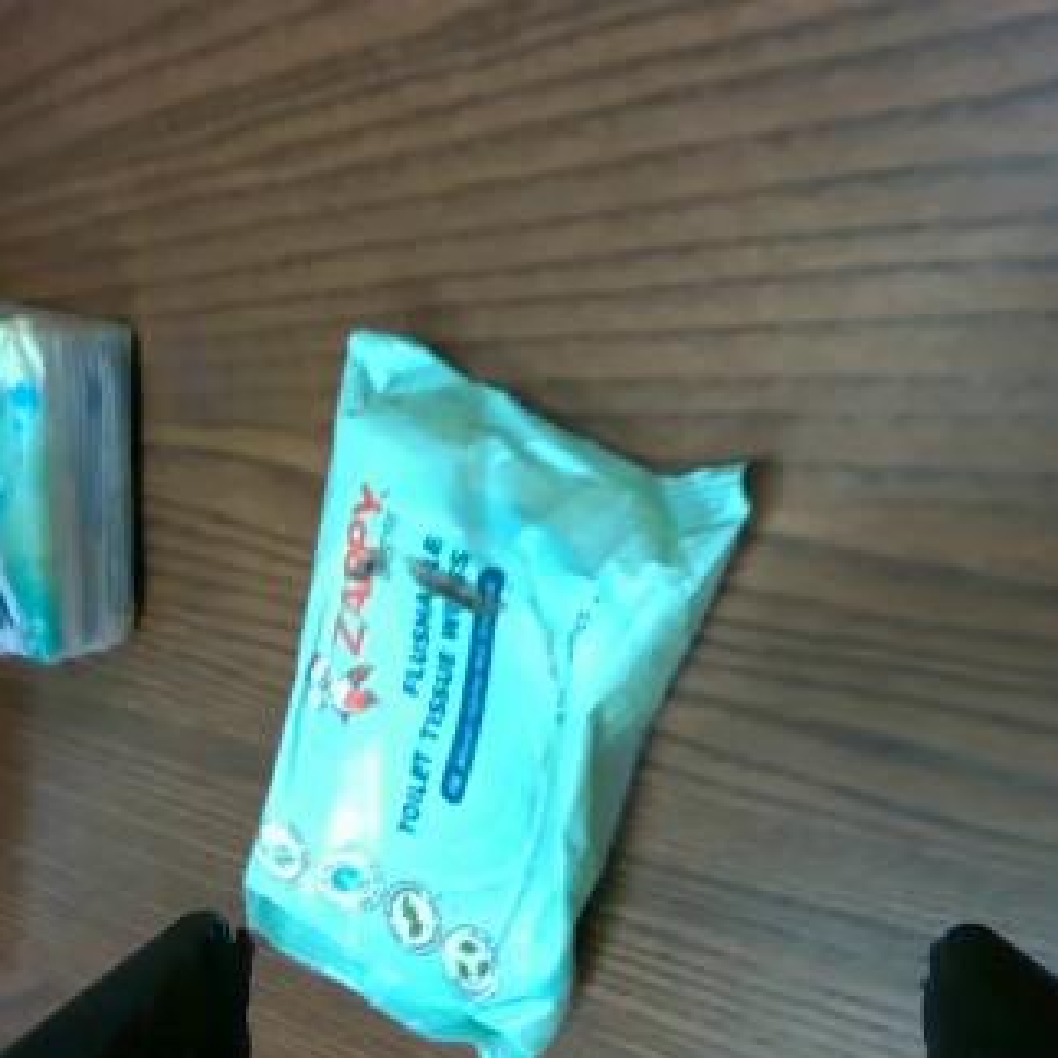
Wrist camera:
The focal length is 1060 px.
What distance is the teal packet at (519, 558) from the camera at? Use cm.
about 17 cm
Tell me if the teal packet at (519, 558) would slide into a 3 cm opening without touching the sides.
no
